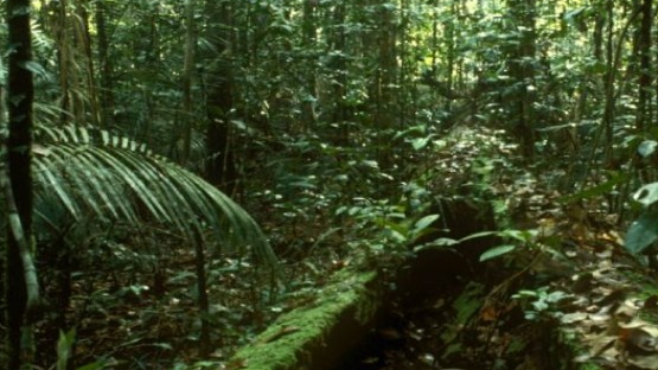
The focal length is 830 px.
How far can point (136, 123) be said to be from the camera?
8.03m

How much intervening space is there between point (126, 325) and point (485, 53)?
564 cm

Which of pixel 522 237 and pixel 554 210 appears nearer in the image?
pixel 522 237

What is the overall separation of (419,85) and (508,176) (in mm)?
5190

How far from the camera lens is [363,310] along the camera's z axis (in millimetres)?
5157

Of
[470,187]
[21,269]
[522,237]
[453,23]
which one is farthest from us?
[453,23]

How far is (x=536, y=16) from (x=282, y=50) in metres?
3.24

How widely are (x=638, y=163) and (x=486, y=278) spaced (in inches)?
52.3

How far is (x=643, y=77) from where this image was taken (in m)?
5.81

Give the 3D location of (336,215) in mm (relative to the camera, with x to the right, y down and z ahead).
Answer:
(66, 248, 6883)

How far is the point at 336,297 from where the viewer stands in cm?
507

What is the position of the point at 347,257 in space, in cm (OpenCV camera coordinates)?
(15, 54, 625)

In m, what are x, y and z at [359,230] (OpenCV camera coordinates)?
(0.25, 0.36, 6.59)

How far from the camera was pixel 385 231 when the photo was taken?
5920 millimetres

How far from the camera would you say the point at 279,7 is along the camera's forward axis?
8.00 meters

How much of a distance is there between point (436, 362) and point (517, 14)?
553cm

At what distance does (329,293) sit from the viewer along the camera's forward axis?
5.19 m

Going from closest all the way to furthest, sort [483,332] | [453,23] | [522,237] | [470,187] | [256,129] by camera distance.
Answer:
[522,237] < [483,332] < [470,187] < [256,129] < [453,23]

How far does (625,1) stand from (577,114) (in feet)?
5.52

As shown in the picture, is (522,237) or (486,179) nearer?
(522,237)

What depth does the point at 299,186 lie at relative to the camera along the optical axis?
740cm

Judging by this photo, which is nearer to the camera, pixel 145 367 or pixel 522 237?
pixel 522 237

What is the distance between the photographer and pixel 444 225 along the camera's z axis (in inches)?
253
